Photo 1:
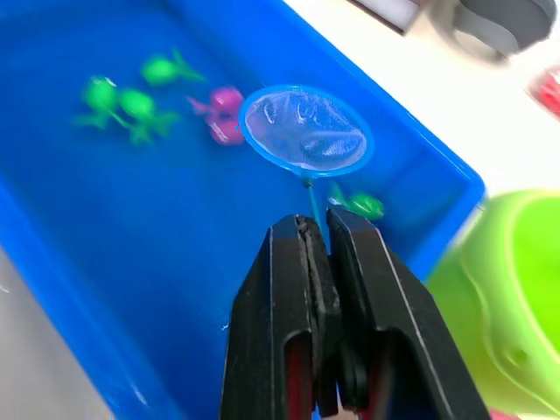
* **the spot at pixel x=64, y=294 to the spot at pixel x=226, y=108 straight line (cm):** 15
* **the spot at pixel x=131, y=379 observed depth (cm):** 10
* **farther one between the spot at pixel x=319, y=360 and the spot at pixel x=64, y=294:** spot at pixel x=64, y=294
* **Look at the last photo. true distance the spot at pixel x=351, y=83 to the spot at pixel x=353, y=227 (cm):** 16
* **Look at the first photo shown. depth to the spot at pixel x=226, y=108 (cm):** 22
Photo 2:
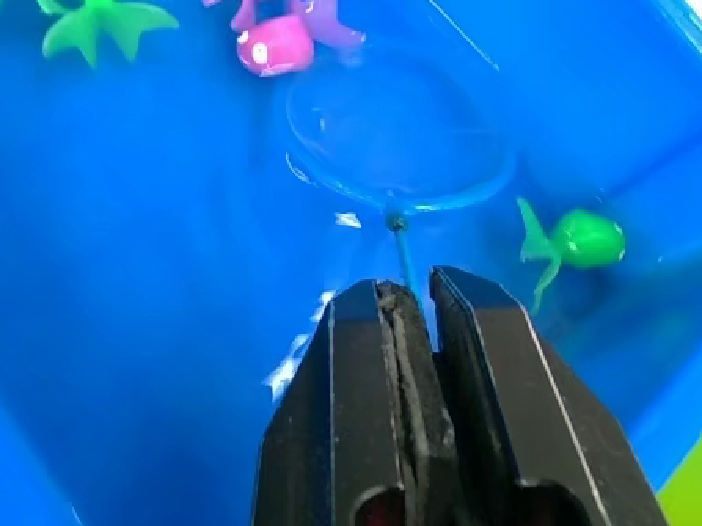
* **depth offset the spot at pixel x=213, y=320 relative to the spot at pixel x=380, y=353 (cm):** 8
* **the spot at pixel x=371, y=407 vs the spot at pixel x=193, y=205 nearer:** spot at pixel x=371, y=407
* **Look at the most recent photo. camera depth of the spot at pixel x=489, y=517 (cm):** 6
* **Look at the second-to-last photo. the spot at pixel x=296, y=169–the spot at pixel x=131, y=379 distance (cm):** 12
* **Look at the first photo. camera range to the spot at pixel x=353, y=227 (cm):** 8
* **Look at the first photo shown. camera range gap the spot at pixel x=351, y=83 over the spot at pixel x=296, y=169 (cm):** 3
